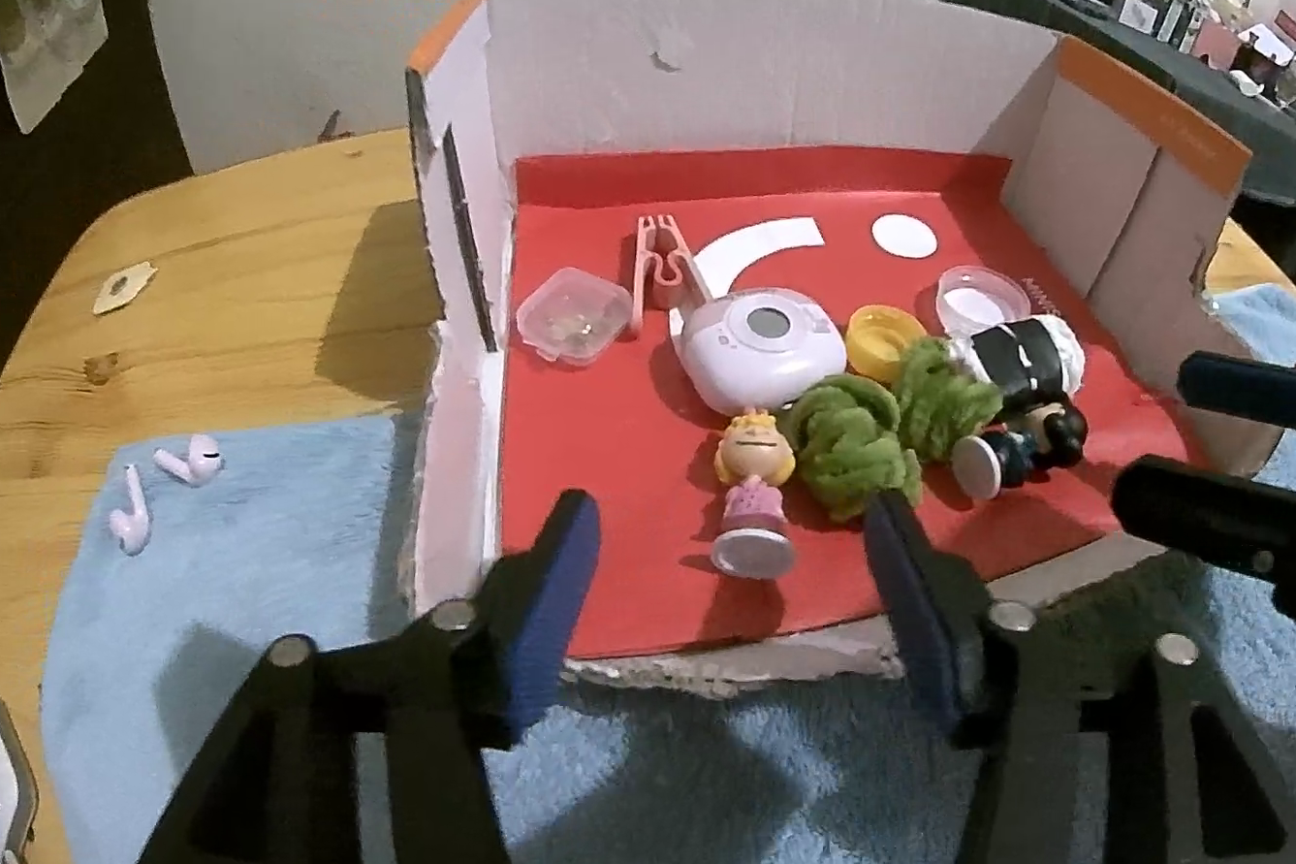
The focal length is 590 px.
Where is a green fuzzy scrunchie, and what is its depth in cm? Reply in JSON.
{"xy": [839, 428], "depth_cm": 15.5}
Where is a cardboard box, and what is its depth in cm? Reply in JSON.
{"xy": [1120, 182], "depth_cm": 22.6}
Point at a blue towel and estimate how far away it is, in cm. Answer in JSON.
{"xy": [803, 808], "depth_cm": 11.3}
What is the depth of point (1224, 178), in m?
0.164
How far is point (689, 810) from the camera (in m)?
0.111
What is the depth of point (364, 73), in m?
0.997
